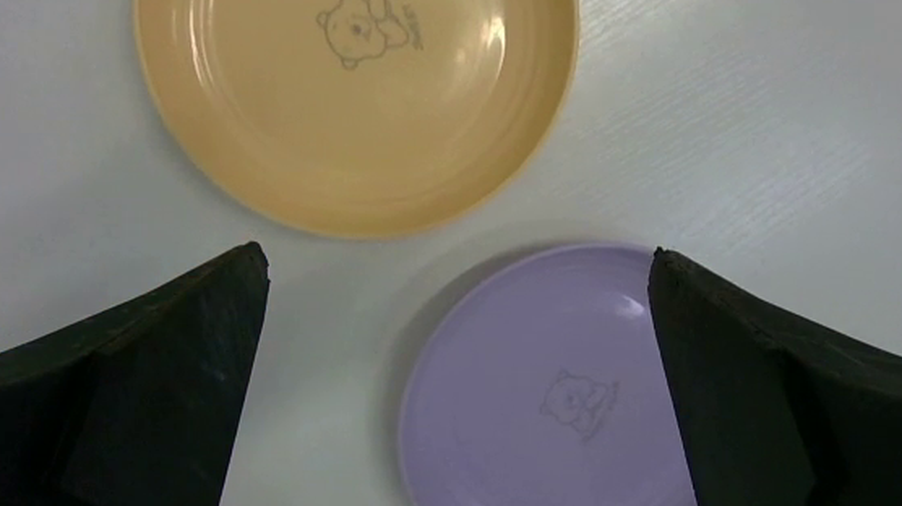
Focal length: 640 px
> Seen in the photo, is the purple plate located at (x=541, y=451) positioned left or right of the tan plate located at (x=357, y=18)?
right
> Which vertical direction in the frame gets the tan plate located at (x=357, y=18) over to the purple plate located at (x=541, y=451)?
down
